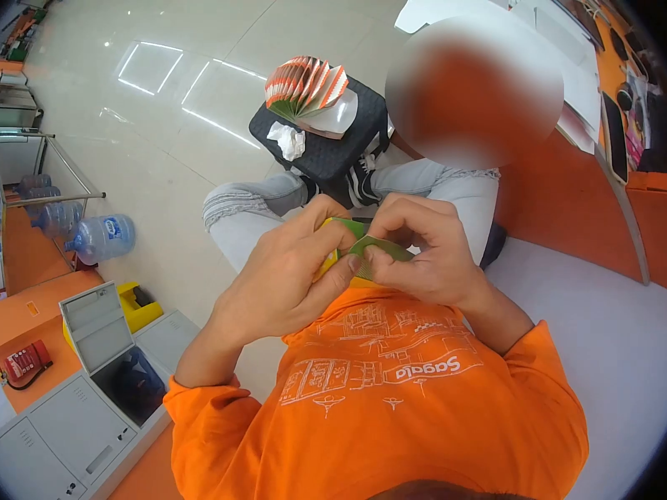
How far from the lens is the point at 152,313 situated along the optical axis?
1.15 meters

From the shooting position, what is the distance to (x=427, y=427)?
0.552ft

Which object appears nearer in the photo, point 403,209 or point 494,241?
point 403,209

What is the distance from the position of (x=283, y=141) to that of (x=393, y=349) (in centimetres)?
50.7

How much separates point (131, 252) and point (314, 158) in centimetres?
132.5

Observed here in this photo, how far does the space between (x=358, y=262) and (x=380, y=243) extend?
26mm

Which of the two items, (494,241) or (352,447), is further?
(494,241)

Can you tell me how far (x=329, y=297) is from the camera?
0.20 meters

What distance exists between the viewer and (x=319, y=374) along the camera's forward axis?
10.48 inches

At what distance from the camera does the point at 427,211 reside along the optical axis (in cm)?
18.0

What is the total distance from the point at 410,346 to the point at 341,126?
0.48 m

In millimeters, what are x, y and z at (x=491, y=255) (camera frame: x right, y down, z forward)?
(716, 23, 997)

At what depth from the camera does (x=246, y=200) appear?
1.665 feet

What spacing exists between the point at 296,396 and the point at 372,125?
608 mm

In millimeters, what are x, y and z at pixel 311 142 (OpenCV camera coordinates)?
(-53, -270, 601)

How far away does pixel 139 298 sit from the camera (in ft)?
3.89

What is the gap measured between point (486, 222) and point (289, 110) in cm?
48.2

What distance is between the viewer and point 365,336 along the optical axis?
361 mm

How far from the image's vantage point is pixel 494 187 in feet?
1.54

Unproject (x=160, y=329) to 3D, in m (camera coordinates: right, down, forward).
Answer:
(-0.965, 0.448, 1.142)
